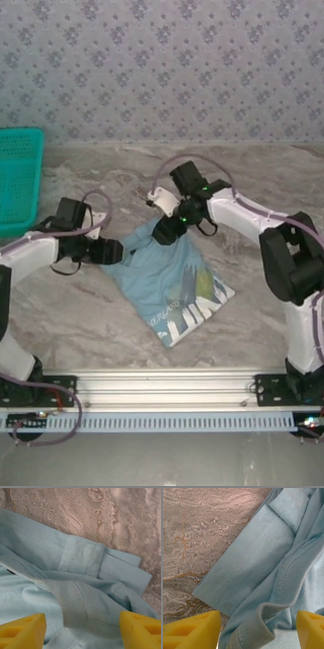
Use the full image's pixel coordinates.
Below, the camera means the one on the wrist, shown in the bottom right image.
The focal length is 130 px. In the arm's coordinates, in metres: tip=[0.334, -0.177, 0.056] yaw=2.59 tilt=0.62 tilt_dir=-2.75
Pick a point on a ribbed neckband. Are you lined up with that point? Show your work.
Ribbed neckband: pixel (295, 572)
Going straight down, the gripper lands at: (258, 618)
Offset right in the image ≈ 0.038 m
Offset up in the image ≈ 0.032 m
Image right, in the arm's axes = (cos(yaw), sin(yaw)) = (cos(2.59), sin(2.59)) = (-0.852, 0.524)
Image up, in the arm's axes = (-sin(yaw), cos(yaw)) = (-0.524, -0.852)
Move = offset right × image right + offset up × image up = 0.038 × (-0.852, 0.524) + 0.032 × (-0.524, -0.852) = (-0.049, -0.007) m
New position = tip + move = (0.334, -0.177) + (-0.049, -0.007) = (0.285, -0.184) m
Length of the move = √((-0.049)² + (-0.007)²) = 0.049 m
Lined up (within 0.02 m)? 0.049 ≥ 0.02, so no
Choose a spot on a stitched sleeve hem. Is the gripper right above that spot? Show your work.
Stitched sleeve hem: pixel (245, 569)
Going straight down, the gripper lands at: (258, 618)
Offset right in the image ≈ 0.001 m
Offset up in the image ≈ 0.036 m
Image right, in the arm's axes = (cos(yaw), sin(yaw)) = (cos(2.59), sin(2.59)) = (-0.852, 0.524)
Image up, in the arm's axes = (-sin(yaw), cos(yaw)) = (-0.524, -0.852)
Move = offset right × image right + offset up × image up = 0.001 × (-0.852, 0.524) + 0.036 × (-0.524, -0.852) = (-0.020, -0.030) m
New position = tip + move = (0.334, -0.177) + (-0.020, -0.030) = (0.314, -0.207) m
Length of the move = √((-0.020)² + (-0.030)²) = 0.036 m
Lined up (within 0.02 m)? 0.036 ≥ 0.02, so no
